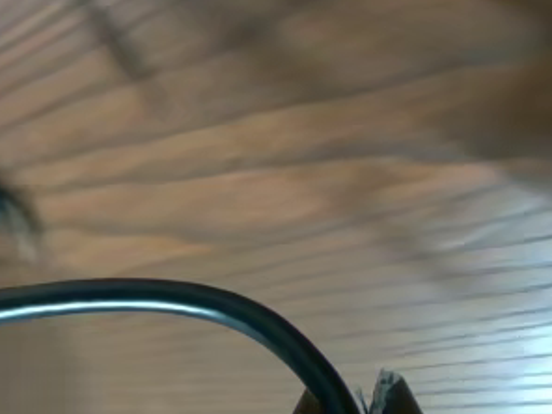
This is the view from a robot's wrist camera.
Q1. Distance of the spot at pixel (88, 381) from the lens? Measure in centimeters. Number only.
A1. 25.4

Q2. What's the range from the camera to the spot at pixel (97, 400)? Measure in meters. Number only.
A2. 0.253

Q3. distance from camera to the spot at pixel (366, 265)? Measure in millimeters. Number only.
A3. 156

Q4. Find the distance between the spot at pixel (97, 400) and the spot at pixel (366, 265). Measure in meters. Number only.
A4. 0.150

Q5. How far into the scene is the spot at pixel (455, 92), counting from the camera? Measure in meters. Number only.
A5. 0.130

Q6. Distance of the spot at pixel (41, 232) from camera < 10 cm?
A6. no

